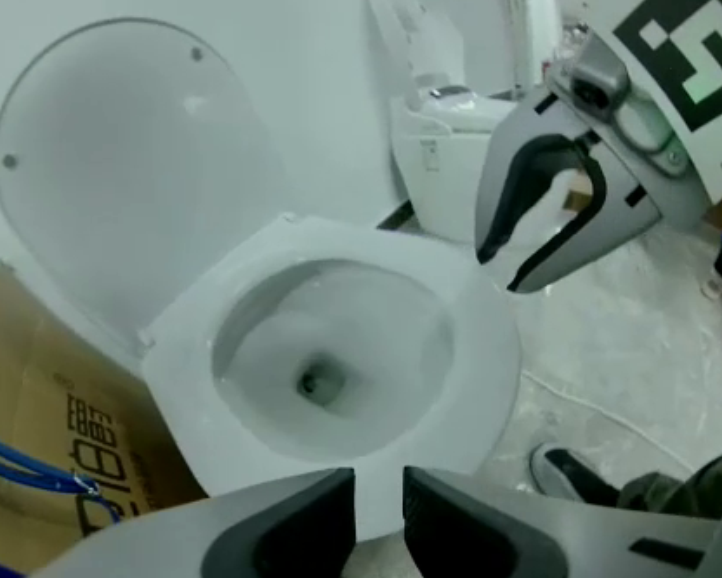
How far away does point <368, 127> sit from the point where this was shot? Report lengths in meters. About 0.921 meters
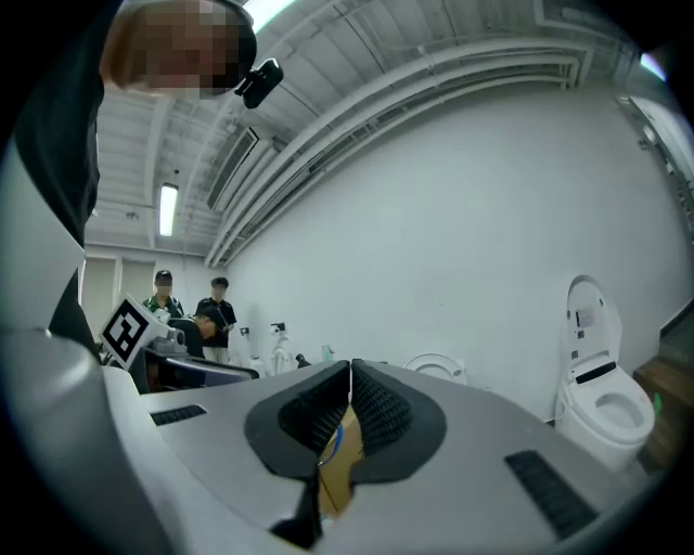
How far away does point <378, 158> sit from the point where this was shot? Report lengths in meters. About 1.352 meters
